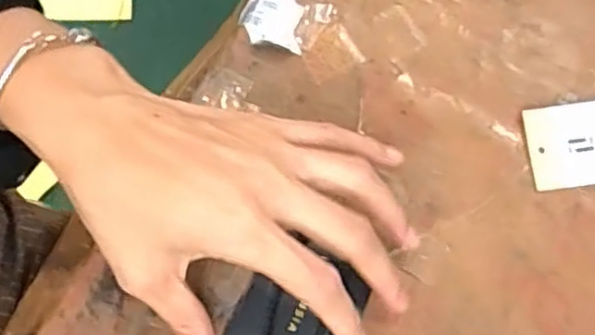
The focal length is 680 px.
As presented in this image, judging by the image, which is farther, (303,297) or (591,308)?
(591,308)

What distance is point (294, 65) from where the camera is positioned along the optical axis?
344 millimetres

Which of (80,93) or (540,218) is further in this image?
(540,218)

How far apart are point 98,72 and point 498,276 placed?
202mm

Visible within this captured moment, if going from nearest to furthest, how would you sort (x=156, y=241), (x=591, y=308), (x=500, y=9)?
(x=156, y=241) → (x=591, y=308) → (x=500, y=9)

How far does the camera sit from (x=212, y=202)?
10.13 inches

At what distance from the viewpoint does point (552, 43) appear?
1.145 ft

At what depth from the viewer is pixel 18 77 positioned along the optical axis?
27.0 centimetres

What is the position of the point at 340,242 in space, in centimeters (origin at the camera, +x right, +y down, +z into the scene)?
(1.8, 3.1, 27.7)

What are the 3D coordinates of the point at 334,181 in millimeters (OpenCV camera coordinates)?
(16, 6, 285)

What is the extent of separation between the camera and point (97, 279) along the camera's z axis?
12.53 inches

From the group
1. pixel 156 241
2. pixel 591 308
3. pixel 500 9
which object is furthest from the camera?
pixel 500 9

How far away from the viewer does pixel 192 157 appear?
0.883 feet

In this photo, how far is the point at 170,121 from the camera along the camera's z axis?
28.0 centimetres

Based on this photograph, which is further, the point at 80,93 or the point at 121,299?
the point at 121,299

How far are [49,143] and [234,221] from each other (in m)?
0.08

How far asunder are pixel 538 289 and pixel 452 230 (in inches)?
1.89

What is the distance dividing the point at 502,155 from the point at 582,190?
4.1 centimetres

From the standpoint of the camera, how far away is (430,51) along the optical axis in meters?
0.35

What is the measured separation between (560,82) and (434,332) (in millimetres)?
139

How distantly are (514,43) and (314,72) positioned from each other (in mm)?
103

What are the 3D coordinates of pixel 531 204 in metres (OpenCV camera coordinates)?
(0.113, 0.018, 0.328)

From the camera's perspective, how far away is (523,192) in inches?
12.95
